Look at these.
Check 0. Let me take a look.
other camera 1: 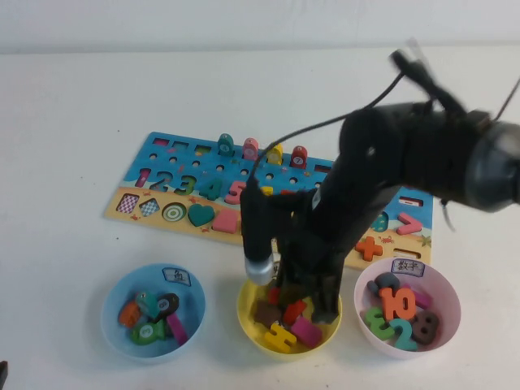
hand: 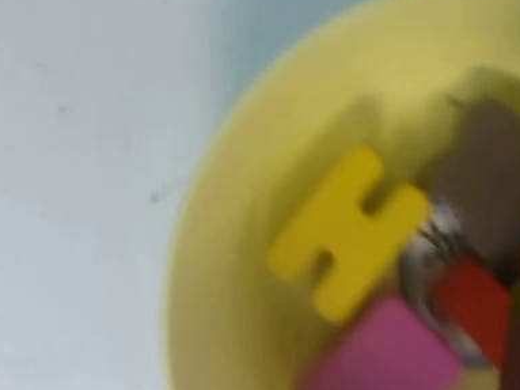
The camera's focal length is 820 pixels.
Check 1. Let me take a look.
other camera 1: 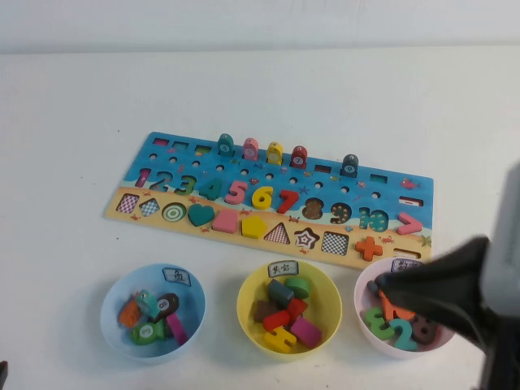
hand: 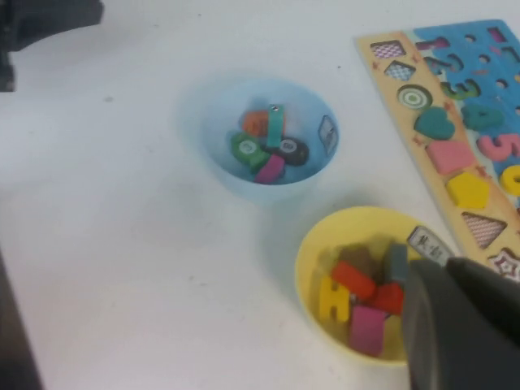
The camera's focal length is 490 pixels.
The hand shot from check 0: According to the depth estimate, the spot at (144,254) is 200 millimetres from the camera.
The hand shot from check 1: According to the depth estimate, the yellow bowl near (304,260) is 380 millimetres from the camera.
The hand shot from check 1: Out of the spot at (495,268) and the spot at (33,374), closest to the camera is the spot at (33,374).
